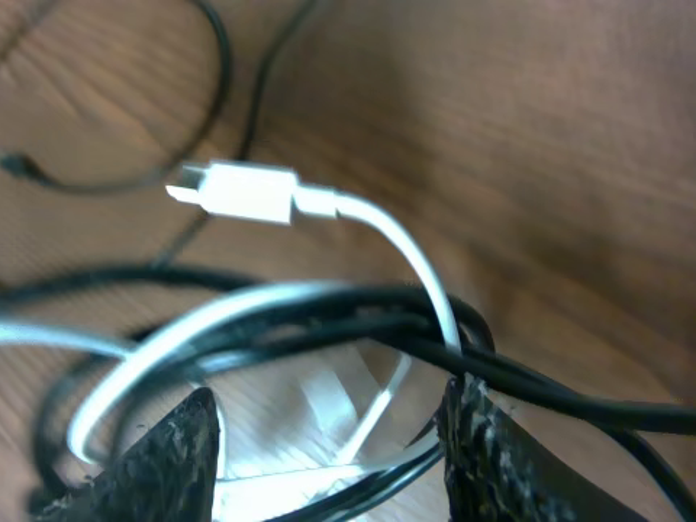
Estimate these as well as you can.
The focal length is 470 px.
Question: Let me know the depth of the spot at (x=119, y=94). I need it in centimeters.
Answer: 29cm

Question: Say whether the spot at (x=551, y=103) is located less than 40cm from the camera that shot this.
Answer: yes

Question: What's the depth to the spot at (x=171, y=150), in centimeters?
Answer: 27cm

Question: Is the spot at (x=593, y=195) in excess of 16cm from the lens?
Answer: yes

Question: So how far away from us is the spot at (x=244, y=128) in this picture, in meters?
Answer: 0.26m

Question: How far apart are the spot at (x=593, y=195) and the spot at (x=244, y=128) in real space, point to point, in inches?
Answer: 7in

